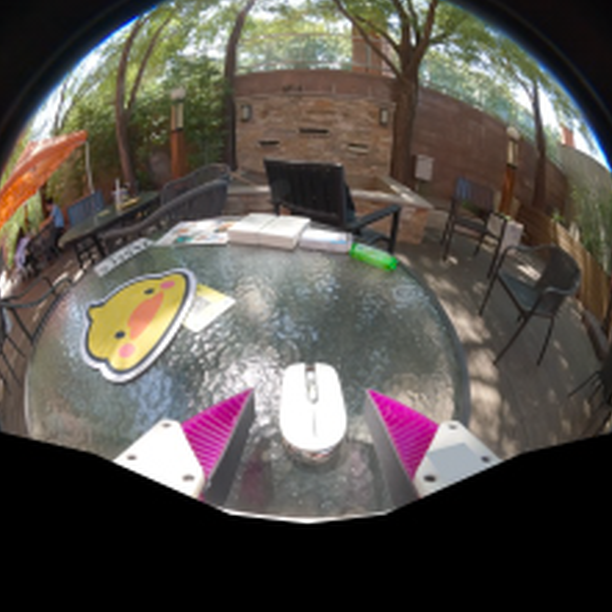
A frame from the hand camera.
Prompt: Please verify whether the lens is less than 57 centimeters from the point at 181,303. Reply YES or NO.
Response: YES

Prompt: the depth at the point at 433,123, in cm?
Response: Looks like 289.4 centimeters.

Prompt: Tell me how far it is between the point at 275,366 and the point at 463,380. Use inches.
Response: I'd say 8.7 inches.

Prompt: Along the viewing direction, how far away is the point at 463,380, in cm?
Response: 23.2 centimeters or so.

